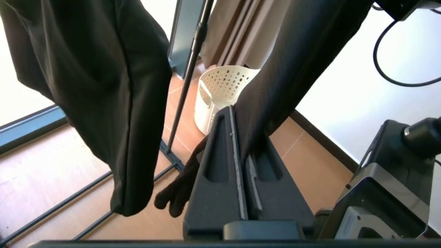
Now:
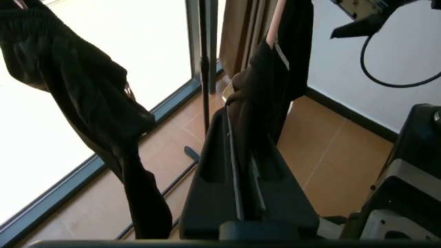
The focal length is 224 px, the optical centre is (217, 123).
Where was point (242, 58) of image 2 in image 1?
[223, 50]
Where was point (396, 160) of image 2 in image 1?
[372, 164]
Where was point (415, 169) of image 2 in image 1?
[387, 174]
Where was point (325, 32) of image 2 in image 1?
hidden
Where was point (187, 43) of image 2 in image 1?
[170, 19]
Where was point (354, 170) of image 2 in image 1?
[305, 179]
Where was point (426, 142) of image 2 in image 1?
[396, 153]
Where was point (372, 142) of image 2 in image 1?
[323, 157]
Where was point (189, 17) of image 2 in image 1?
out of view
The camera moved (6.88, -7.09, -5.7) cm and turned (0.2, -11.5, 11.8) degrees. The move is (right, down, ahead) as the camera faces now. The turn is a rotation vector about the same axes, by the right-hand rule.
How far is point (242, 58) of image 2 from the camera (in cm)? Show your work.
In image 1: (223, 50)
Lens distortion: small
With the camera's turn undone = (223, 50) rotated by (-0.2, 11.5, -11.8) degrees = (253, 45)
Disparity in y = 45 − 58 = -13 px
Pixels from centre = 45 − 123 = -78 px
Depth = (focal length × move down − pixels from centre × move ahead) / disparity = (224 × (-7.09) − (-78) × (-5.7)) / (-13) = (-1588.16 − 444.6) / (-13) = -2032.76 / (-13) = 156.4 cm
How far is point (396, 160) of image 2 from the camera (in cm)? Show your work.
In image 1: (372, 164)
Lens distortion: small
With the camera's turn undone = (372, 164) rotated by (-0.2, 11.5, -11.8) degrees = (457, 129)
Disparity in x = 457 − 396 = 61 px
Pixels from centre = 457 − 217 = 240 px
Depth = (focal length × move right − pixels from centre × move ahead) / disparity = (224 × 6.88 − 240 × (-5.7)) / 61 = (1541.12 − (-1368)) / 61 = 2909.12 / 61 = 47.7 cm
